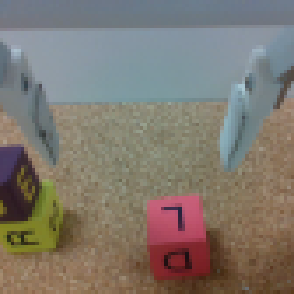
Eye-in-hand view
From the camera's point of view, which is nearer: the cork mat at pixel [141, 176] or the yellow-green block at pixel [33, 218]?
The yellow-green block.
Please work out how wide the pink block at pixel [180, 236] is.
31 millimetres.
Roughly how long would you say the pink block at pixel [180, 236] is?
45 millimetres.
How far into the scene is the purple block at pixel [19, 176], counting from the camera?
220 millimetres.
